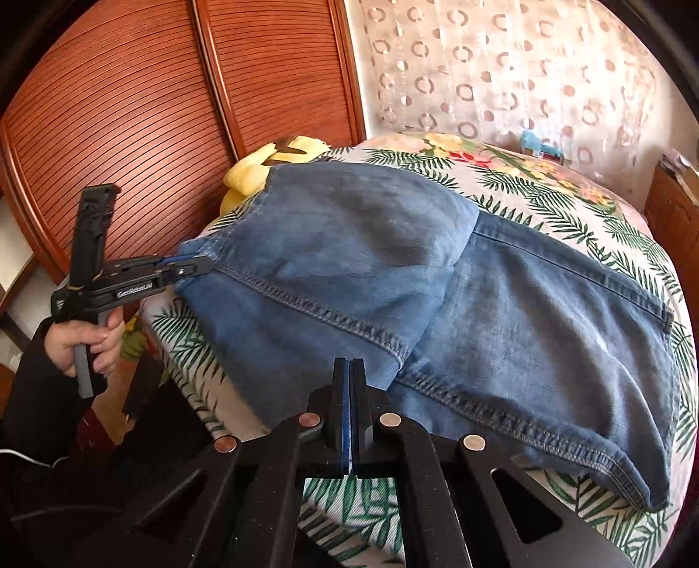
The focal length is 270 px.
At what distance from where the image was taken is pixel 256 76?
72.2 centimetres

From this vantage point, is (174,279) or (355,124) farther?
(355,124)

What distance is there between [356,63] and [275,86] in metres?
1.498

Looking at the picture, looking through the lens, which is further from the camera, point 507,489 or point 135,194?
point 135,194

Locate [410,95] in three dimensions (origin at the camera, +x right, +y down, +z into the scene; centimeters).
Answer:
(52.6, -164.3, 171.2)

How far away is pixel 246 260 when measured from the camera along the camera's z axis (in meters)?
0.256

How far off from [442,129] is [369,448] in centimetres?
235.8

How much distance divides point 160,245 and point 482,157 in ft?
4.545

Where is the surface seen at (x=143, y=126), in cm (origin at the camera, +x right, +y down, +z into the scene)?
(-56.2, -49.0, 50.6)

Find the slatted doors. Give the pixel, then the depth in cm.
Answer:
[175, 96], 53.4 cm

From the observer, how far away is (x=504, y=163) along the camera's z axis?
1.036 m

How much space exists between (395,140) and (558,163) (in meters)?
1.191

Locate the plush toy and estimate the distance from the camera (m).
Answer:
(262, 166), 0.700 m

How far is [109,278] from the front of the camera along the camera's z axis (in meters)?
0.211

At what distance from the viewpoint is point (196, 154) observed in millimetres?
690

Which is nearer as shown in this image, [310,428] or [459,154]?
[310,428]

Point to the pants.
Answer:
(459, 306)

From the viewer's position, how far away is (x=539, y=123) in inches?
50.77

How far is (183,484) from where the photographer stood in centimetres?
5.0

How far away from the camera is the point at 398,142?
1217 millimetres
